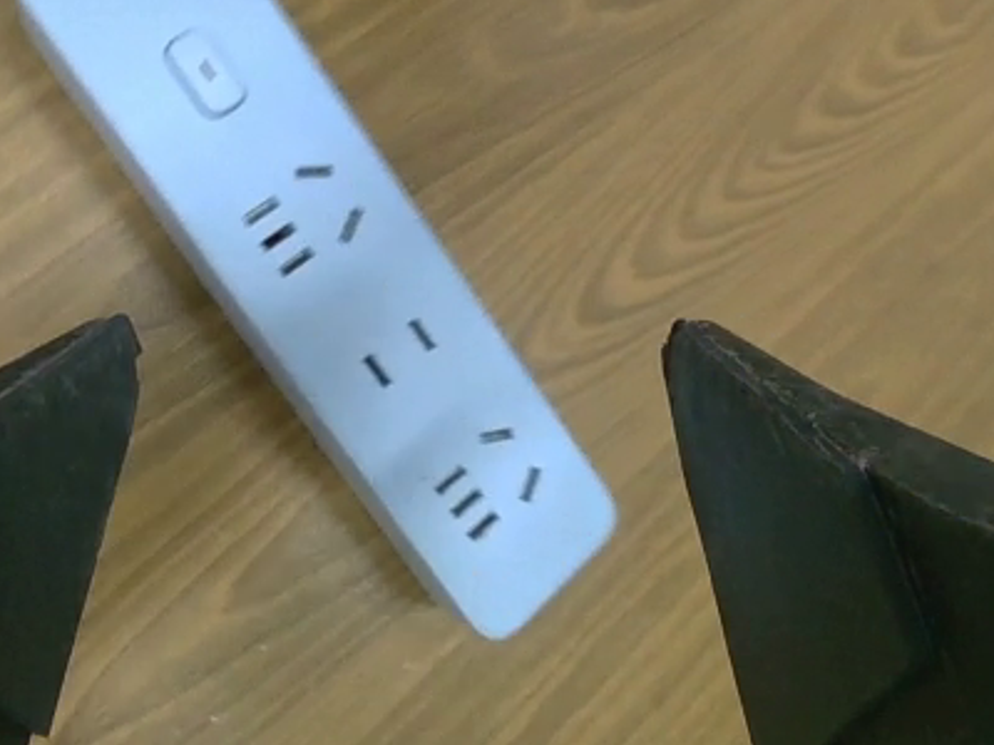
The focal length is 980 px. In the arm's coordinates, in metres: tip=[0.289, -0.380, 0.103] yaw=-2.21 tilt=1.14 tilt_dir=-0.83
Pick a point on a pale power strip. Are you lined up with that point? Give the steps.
Pale power strip: at (334, 269)
Spot straight below the gripper: (309, 365)
Offset right in the image ~ 0.004 m
Offset up in the image ~ 0.020 m
Image right, in the arm's axes = (cos(yaw), sin(yaw)) = (cos(-2.21), sin(-2.21)) = (-0.597, -0.803)
Image up, in the arm's axes = (-sin(yaw), cos(yaw)) = (0.803, -0.597)
Move = offset right * image right + offset up * image up = 0.004 * (-0.597, -0.803) + 0.020 * (0.803, -0.597) = (0.014, -0.015) m
Target = tip + move = (0.289, -0.380) + (0.014, -0.015) = (0.303, -0.395) m
Distance to move = sqrt(0.014**2 + (-0.015)**2) = 0.021 m
Lined up (within 0.02 m)? 0.021 >= 0.02, so no
